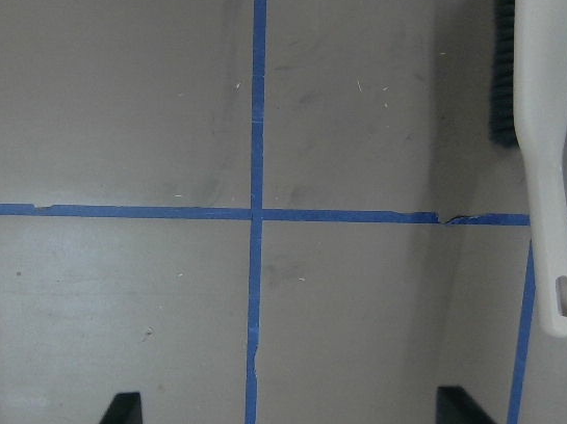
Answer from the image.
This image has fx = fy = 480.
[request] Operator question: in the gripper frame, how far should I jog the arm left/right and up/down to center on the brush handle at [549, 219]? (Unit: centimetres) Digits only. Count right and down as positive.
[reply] (19.6, -4.4)
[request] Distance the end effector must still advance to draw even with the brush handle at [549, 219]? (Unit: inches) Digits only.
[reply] 7.2
